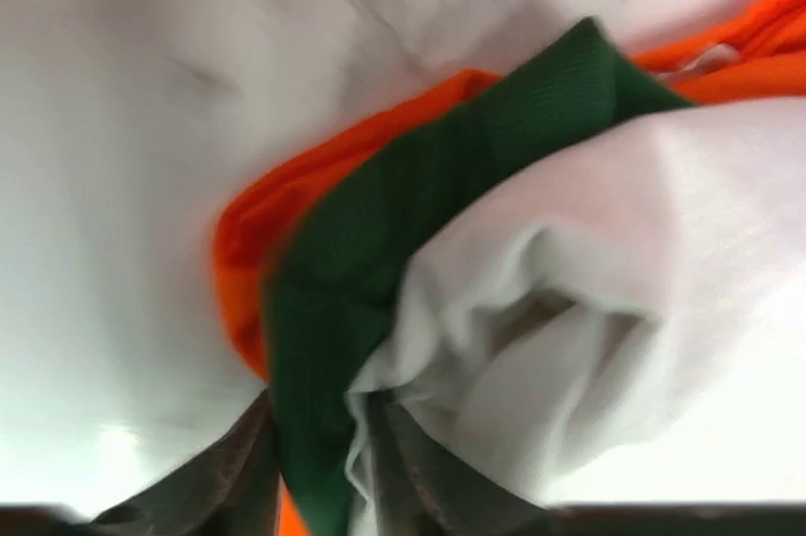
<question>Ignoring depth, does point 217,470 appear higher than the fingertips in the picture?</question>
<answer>no</answer>
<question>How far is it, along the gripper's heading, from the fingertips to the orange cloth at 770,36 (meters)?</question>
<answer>0.077 metres</answer>
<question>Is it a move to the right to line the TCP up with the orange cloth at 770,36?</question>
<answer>yes</answer>
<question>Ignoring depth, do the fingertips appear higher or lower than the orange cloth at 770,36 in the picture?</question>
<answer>lower</answer>
